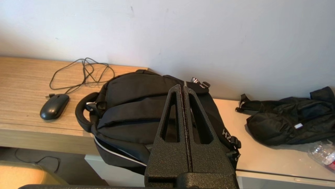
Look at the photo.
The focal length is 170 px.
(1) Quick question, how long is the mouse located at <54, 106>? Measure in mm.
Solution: 108 mm
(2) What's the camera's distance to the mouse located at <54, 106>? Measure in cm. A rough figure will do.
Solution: 59 cm
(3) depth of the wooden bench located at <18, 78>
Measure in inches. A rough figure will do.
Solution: 28 in
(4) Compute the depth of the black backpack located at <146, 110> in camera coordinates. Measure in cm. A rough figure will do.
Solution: 46 cm
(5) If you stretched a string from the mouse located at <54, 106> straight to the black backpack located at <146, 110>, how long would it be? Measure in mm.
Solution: 364 mm
